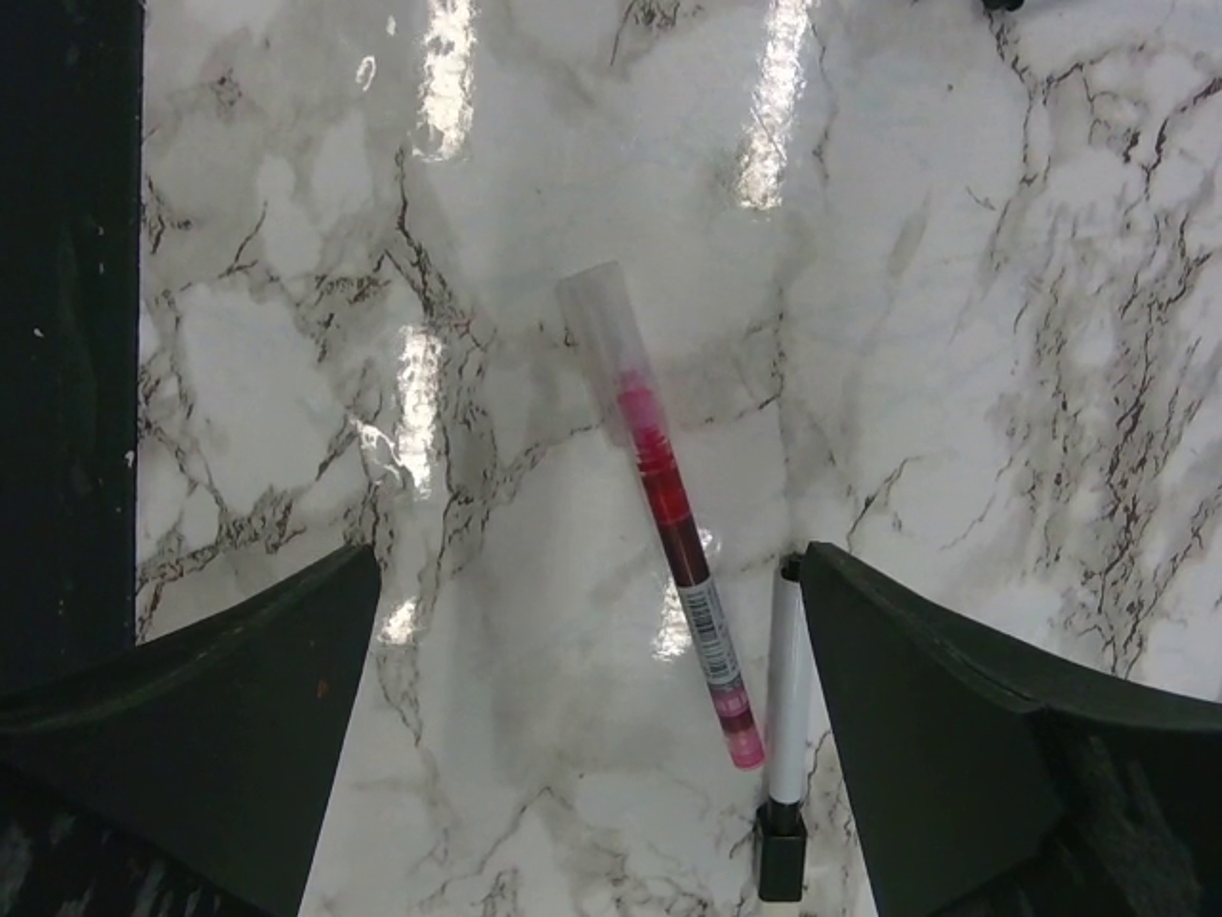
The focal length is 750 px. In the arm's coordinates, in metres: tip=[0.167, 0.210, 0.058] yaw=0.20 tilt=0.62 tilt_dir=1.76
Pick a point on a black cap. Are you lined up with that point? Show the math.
Black cap: pixel (776, 849)
Going straight down, the gripper lands at: (591, 492)
Gap right in the image ≈ 0.050 m
Gap up in the image ≈ -0.104 m
Image right, in the arm's axes = (cos(yaw), sin(yaw)) = (cos(0.20), sin(0.20)) = (0.980, 0.199)
Image up, in the arm's axes = (-sin(yaw), cos(yaw)) = (-0.199, 0.980)
Move = gap right × image right + gap up × image up = 0.050 × (0.980, 0.199) + (-0.104) × (-0.199, 0.980) = (0.070, -0.092) m
Goal = tip + move = (0.167, 0.210) + (0.070, -0.092) = (0.237, 0.118) m
Distance to move = √(0.070² + (-0.092)²) = 0.116 m
Lined up (within 0.02 m)? 0.116 ≥ 0.02, so no
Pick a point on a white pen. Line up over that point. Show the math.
White pen: pixel (783, 671)
Going straight down, the gripper lands at: (591, 492)
Gap right in the image ≈ 0.052 m
Gap up in the image ≈ -0.051 m
Image right, in the arm's axes = (cos(yaw), sin(yaw)) = (cos(0.20), sin(0.20)) = (0.980, 0.199)
Image up, in the arm's axes = (-sin(yaw), cos(yaw)) = (-0.199, 0.980)
Move = gap right × image right + gap up × image up = 0.052 × (0.980, 0.199) + (-0.051) × (-0.199, 0.980) = (0.061, -0.040) m
Goal = tip + move = (0.167, 0.210) + (0.061, -0.040) = (0.228, 0.170) m
Distance to move = √(0.061² + (-0.040)²) = 0.073 m
Lined up before the move (within 0.02 m)? 0.073 ≥ 0.02, so no
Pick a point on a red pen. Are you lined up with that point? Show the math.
Red pen: pixel (671, 516)
Going straight down, the gripper lands at: (591, 492)
Gap right in the image ≈ 0.021 m
Gap up in the image ≈ -0.004 m
Image right, in the arm's axes = (cos(yaw), sin(yaw)) = (cos(0.20), sin(0.20)) = (0.980, 0.199)
Image up, in the arm's axes = (-sin(yaw), cos(yaw)) = (-0.199, 0.980)
Move = gap right × image right + gap up × image up = 0.021 × (0.980, 0.199) + (-0.004) × (-0.199, 0.980) = (0.021, 0.000) m
Goal = tip + move = (0.167, 0.210) + (0.021, 0.000) = (0.188, 0.210) m
Distance to move = √(0.021² + 0.000²) = 0.021 m
Lined up (within 0.02 m)? 0.021 ≥ 0.02, so no
